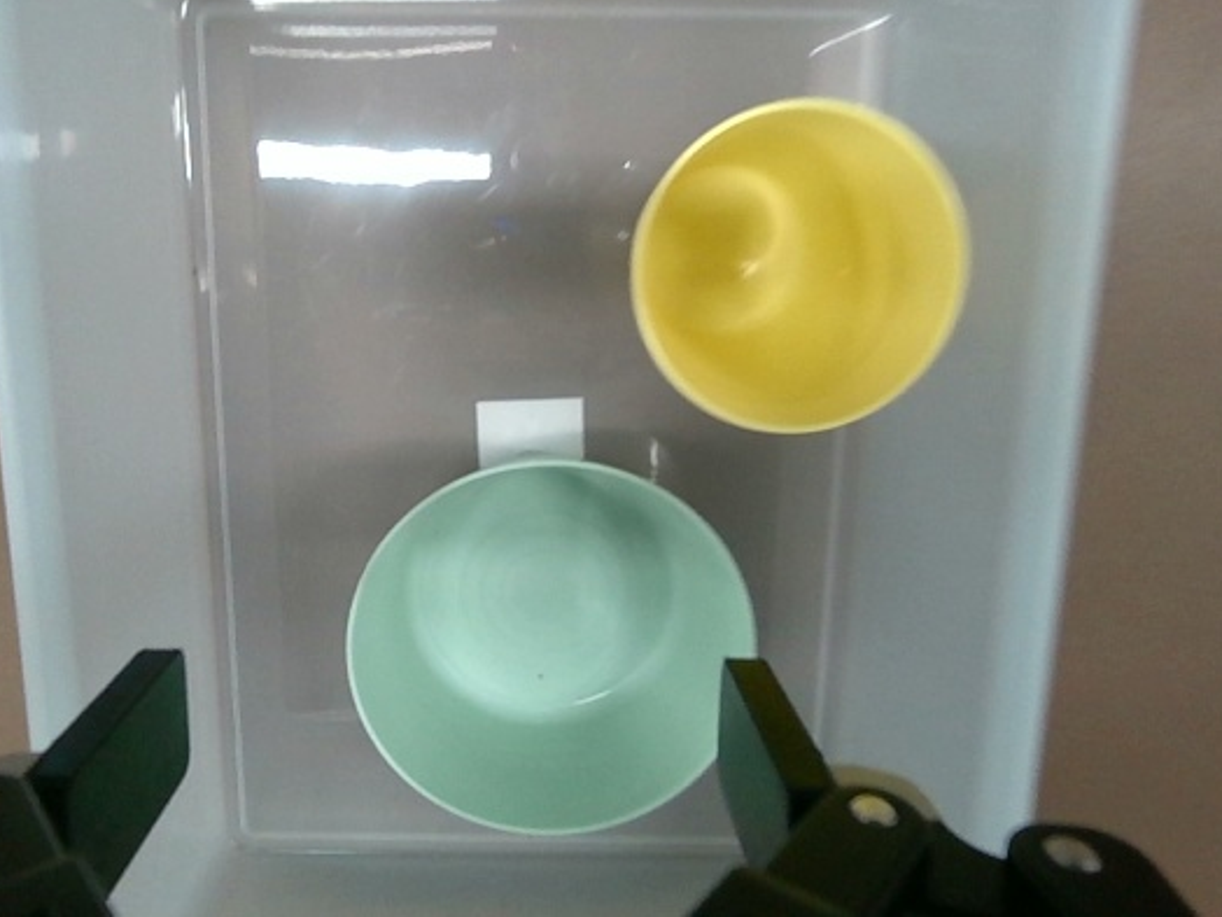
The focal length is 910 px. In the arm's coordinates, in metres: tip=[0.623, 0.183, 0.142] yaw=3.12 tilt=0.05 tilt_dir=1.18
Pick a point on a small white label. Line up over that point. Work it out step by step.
Small white label: pixel (514, 428)
Going straight down, the gripper lands at: (490, 494)
Error right in the picture: about 0.009 m
Error up in the picture: about 0.022 m
Picture right, in the arm's axes = (cos(yaw), sin(yaw)) = (cos(3.12), sin(3.12)) = (-1.000, 0.022)
Picture up, in the arm's axes = (-sin(yaw), cos(yaw)) = (-0.022, -1.000)
Move = error right * picture right + error up * picture up = 0.009 * (-1.000, 0.022) + 0.022 * (-0.022, -1.000) = (-0.009, -0.022) m
New position = tip + move = (0.623, 0.183) + (-0.009, -0.022) = (0.614, 0.161) m
Length of the move = sqrt((-0.009)^2 + (-0.022)^2) = 0.024 m
Lined up before moving (within 0.02 m)? 0.024 >= 0.02, so no
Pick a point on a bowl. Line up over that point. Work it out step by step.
Bowl: pixel (549, 614)
Going straight down, the gripper lands at: (490, 494)
Error right in the picture: about 0.019 m
Error up in the picture: about -0.045 m
Picture right, in the arm's axes = (cos(yaw), sin(yaw)) = (cos(3.12), sin(3.12)) = (-1.000, 0.022)
Picture up, in the arm's axes = (-sin(yaw), cos(yaw)) = (-0.022, -1.000)
Move = error right * picture right + error up * picture up = 0.019 * (-1.000, 0.022) + (-0.045) * (-0.022, -1.000) = (-0.018, 0.045) m
New position = tip + move = (0.623, 0.183) + (-0.018, 0.045) = (0.605, 0.228) m
Length of the move = sqrt((-0.018)^2 + 0.045^2) = 0.048 m
Lined up before moving (within 0.02 m)? 0.048 >= 0.02, so no
